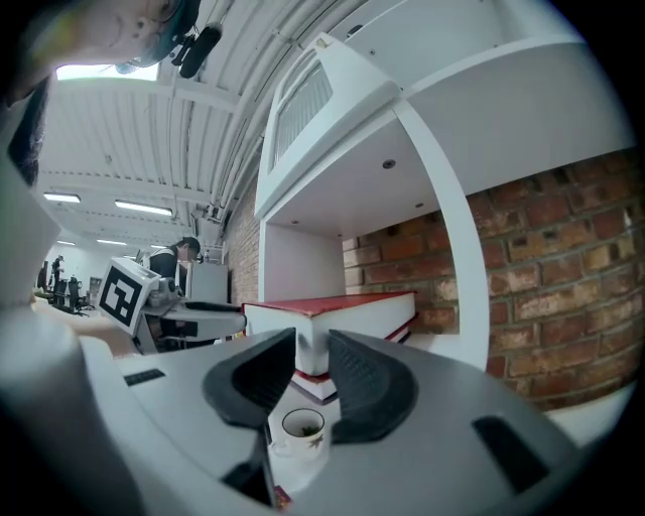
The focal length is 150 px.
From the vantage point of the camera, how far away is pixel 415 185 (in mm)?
175

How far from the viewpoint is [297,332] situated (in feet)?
0.367

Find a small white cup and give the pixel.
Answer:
(303,443)

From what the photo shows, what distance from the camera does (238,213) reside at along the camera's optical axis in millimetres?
2155

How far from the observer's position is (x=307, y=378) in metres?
0.103

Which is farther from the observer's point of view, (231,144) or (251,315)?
(231,144)

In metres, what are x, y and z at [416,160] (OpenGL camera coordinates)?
(0.108, 0.103, -0.131)

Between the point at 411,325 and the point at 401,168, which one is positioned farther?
the point at 411,325

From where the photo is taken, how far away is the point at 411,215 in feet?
0.860

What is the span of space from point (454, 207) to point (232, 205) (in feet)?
10.278

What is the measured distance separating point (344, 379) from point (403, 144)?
20.3cm

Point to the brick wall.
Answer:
[564, 282]

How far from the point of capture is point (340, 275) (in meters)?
0.381

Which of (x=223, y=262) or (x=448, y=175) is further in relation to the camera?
(x=223, y=262)

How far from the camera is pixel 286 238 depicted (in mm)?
300

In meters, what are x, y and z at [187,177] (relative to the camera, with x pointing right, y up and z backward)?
(-2.153, 1.318, -1.931)

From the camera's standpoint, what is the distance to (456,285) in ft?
0.849

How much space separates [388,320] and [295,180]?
0.212 m

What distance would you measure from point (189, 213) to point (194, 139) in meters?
1.986
